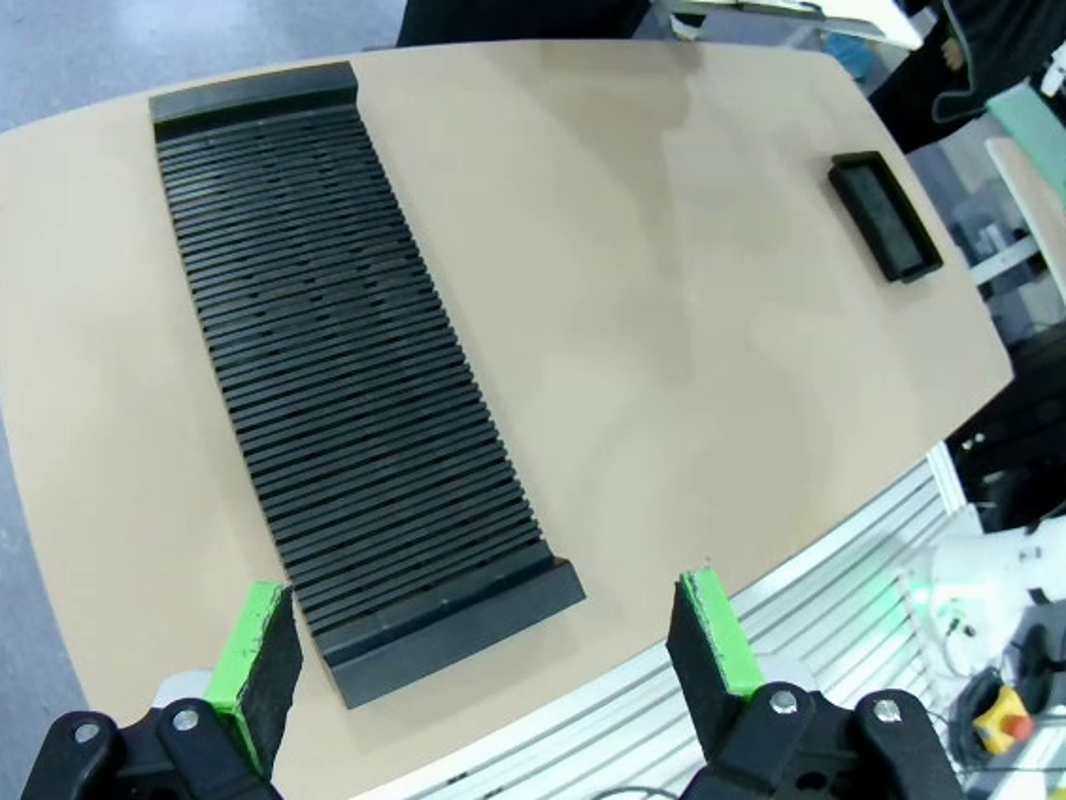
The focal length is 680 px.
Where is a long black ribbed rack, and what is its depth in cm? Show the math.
Pixel: (338, 355)
Edges: (229, 414), (448, 316)
Span in pixels = √((448 − 229)² + (414 − 316)²) = 240 px
Real span ≈ 17.8 cm
Distance = focal length × real span ÷ span in pixels = 680 × 17.8 ÷ 240 = 50.4 cm
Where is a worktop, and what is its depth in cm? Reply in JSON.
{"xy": [678, 319], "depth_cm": 62.3}
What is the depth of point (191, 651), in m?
0.393
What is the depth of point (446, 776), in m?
0.554
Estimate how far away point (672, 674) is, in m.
0.671
